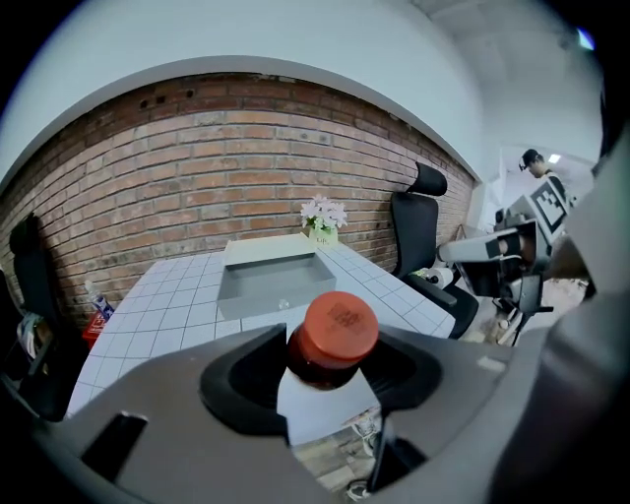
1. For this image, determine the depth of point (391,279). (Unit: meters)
Roughly 0.408 meters from the viewpoint.
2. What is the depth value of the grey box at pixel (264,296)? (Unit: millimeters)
Its depth is about 260 millimeters.
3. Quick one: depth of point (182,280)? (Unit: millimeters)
Its depth is about 357 millimeters.
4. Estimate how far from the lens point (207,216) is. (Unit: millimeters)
That's 486 millimeters.
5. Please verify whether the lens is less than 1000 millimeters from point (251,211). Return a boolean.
True
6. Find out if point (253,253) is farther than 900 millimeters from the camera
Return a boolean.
False
